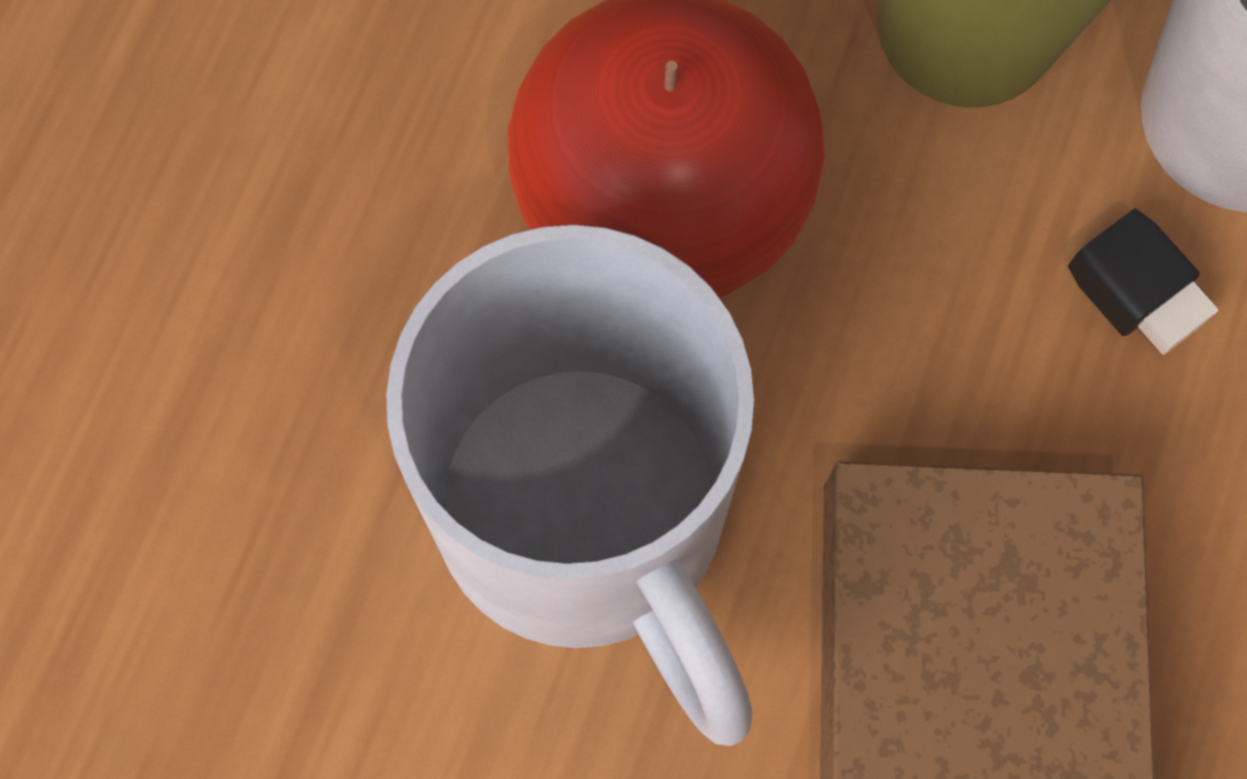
Q1. What distance separates the point at column 693, row 456 from the camera?
A1. 44.9 centimeters.

Q2. i need the depth for the point at column 1118, row 267
A2. 45.0 centimeters.

Q3. Report the point-to-point distance between the mug at column 582, row 447 and the plug at column 1142, row 281.
A3. 14.8 centimeters.

